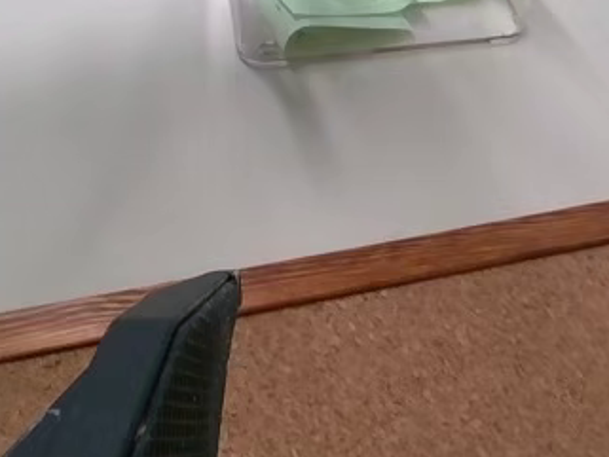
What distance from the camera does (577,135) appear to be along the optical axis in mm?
299

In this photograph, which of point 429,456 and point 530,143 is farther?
point 530,143

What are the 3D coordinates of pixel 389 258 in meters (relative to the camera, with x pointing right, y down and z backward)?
(0.028, 0.010, -0.243)

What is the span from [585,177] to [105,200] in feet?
0.600

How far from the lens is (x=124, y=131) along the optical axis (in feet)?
1.026

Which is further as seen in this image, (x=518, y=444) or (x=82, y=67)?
(x=82, y=67)

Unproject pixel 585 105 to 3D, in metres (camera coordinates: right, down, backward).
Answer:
(0.121, -0.053, -0.312)

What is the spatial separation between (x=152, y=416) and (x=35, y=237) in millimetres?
222

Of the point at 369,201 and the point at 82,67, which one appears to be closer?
the point at 369,201

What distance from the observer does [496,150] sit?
29.4cm

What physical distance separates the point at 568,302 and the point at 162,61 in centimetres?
21.2

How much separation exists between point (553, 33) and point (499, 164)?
0.102m

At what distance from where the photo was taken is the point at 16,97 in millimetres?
332

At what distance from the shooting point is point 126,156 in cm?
30.2

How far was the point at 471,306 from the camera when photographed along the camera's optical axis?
232 millimetres

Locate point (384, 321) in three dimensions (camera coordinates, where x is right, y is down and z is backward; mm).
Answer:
(25, 29, -230)

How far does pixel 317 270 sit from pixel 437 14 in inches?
6.99

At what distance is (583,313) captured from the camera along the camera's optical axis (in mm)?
228

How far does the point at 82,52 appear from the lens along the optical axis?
35.4cm

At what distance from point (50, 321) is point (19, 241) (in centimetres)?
5.1

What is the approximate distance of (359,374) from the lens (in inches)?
8.57

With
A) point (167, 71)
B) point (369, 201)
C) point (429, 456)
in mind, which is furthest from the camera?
point (167, 71)

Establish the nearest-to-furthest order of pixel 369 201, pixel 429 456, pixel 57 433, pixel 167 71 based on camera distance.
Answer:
pixel 57 433, pixel 429 456, pixel 369 201, pixel 167 71
